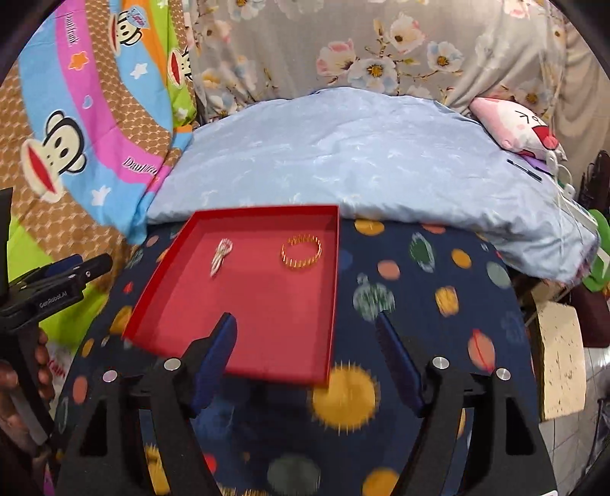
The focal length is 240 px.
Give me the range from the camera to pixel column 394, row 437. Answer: 6.4 inches.
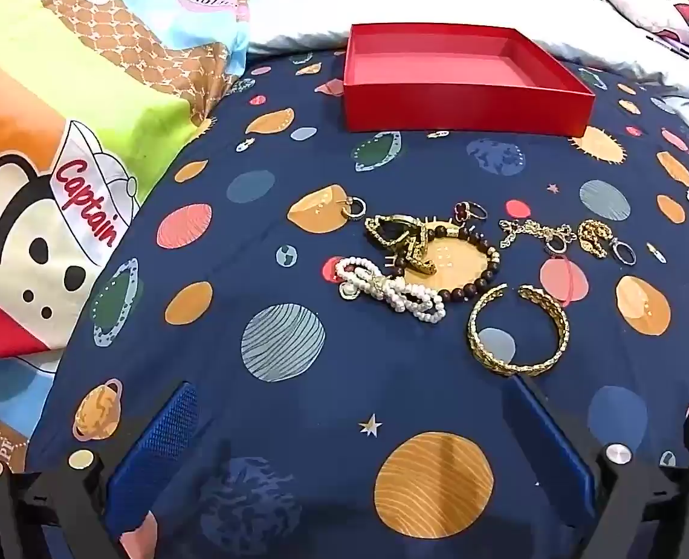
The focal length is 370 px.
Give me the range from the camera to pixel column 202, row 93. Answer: 16.1 inches.
